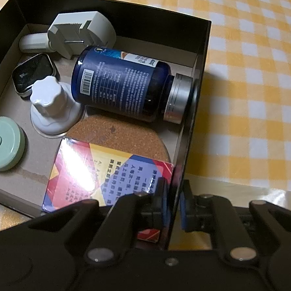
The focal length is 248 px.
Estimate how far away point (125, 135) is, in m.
0.20
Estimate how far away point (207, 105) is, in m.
0.25
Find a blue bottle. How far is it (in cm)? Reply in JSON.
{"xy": [123, 84], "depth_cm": 17.9}
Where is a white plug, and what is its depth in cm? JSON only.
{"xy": [84, 32], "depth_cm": 20.6}
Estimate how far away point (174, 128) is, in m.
0.23
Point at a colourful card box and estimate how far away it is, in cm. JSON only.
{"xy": [103, 179], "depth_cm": 16.4}
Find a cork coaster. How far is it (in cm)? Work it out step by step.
Position in the image: (116, 136)
Edges: (74, 125), (165, 145)
Size in the image = sqrt((165 - 74)**2 + (145 - 125)**2) = 93 px
Physical size ~ 8.1 cm
Depth = focal length * physical size / size in the image = 248 * 8.1 / 93 = 21.6 cm
